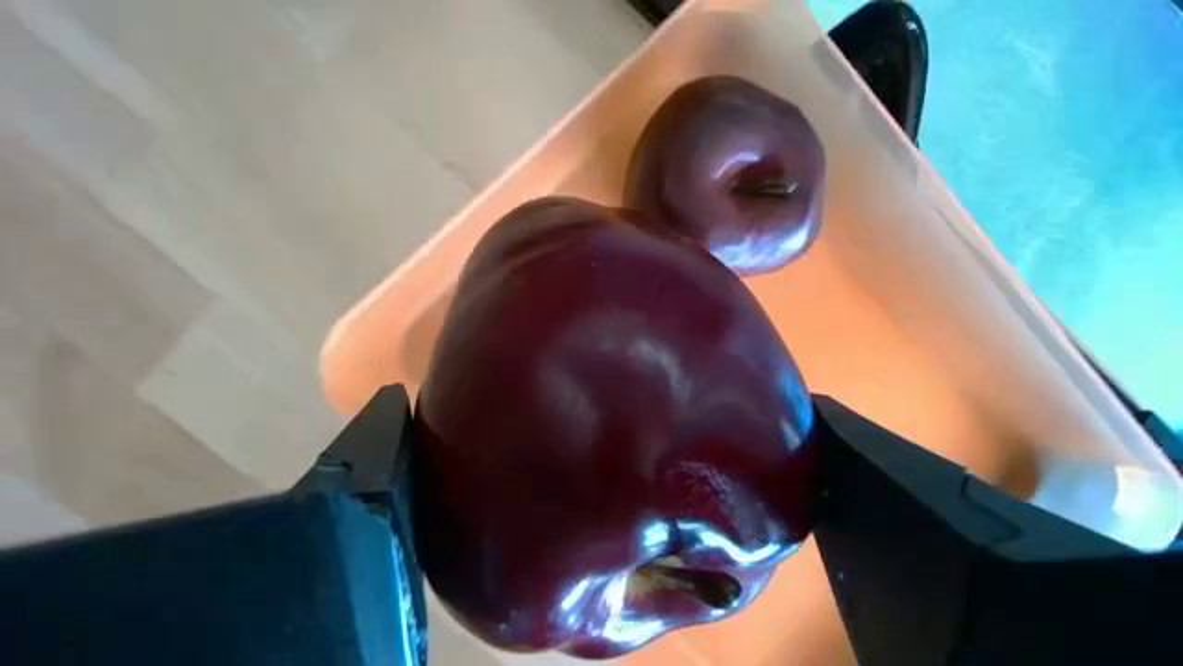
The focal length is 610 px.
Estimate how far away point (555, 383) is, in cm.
8.0
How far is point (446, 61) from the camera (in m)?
0.233
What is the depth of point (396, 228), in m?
0.233
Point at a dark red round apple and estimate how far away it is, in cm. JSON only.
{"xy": [614, 472], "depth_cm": 7.7}
